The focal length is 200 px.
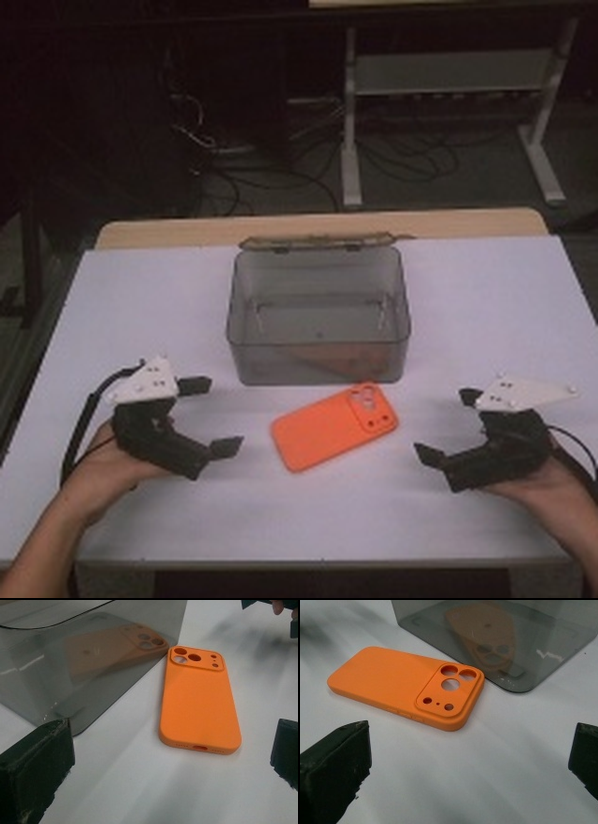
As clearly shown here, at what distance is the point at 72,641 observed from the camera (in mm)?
128

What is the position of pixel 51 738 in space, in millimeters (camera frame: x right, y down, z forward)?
(-34, 9, 72)

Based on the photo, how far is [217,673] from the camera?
0.241 meters

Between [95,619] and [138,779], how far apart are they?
4.71 inches

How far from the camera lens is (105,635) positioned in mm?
151

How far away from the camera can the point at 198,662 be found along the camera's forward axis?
9.83 inches

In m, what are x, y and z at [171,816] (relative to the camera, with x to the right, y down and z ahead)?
(0.016, 0.074, 0.145)

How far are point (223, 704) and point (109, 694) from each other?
4.53 inches

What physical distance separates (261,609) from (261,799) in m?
0.415

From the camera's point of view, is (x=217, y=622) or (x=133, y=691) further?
(x=217, y=622)

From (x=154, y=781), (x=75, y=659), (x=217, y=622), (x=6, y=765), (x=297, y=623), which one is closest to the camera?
(x=6, y=765)

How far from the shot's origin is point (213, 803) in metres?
0.152

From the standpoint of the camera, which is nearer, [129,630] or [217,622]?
[129,630]

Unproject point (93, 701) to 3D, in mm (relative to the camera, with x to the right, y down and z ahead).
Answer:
(-49, -10, 183)

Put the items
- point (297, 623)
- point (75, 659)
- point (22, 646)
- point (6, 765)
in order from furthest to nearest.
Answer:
point (297, 623) → point (75, 659) → point (22, 646) → point (6, 765)

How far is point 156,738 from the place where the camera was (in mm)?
186

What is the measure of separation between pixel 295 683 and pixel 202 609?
225 millimetres

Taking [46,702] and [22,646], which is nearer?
[22,646]

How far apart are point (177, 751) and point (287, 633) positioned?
33.9cm

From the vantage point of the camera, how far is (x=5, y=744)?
0.170 meters

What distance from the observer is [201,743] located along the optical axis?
0.572 feet

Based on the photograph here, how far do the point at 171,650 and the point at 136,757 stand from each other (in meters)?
0.155

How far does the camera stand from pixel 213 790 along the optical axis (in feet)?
0.523
